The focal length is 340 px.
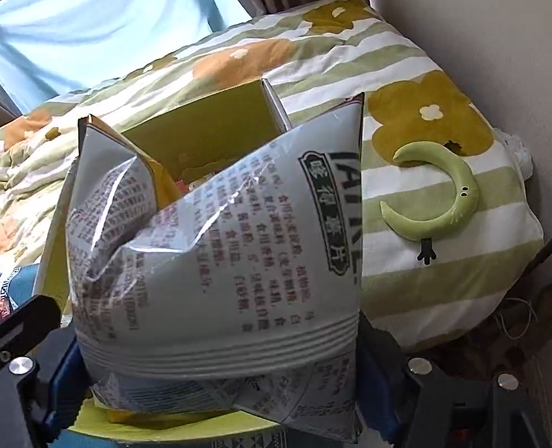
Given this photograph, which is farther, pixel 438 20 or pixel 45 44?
pixel 45 44

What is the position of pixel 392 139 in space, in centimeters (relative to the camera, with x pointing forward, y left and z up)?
(60.0, -22.4, 15.5)

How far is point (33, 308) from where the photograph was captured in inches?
4.17

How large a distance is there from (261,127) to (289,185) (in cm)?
29.3

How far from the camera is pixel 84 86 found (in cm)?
131.9

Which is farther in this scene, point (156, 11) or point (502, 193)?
point (156, 11)

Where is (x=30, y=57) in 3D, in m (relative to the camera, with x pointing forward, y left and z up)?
(1.125, 1.112, 0.782)

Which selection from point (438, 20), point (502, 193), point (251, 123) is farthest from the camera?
point (438, 20)

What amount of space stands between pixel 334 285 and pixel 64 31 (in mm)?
1609

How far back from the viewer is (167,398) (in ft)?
0.265

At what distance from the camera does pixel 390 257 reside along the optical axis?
1.645ft

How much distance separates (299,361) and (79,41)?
1605mm

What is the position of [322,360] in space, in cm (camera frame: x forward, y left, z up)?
(8.1, -1.3, -3.5)

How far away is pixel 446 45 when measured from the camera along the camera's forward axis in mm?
753

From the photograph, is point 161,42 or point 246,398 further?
point 161,42

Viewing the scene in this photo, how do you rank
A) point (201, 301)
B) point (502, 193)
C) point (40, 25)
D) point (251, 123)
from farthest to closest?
point (40, 25) → point (502, 193) → point (251, 123) → point (201, 301)

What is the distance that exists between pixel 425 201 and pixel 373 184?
97 mm

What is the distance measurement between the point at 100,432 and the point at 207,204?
189 millimetres

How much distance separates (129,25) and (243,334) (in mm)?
1520

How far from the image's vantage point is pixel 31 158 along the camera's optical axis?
37.28 inches

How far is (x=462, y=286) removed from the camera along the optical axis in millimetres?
476

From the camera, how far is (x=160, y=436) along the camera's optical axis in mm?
162

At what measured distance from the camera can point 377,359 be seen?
3.32 inches
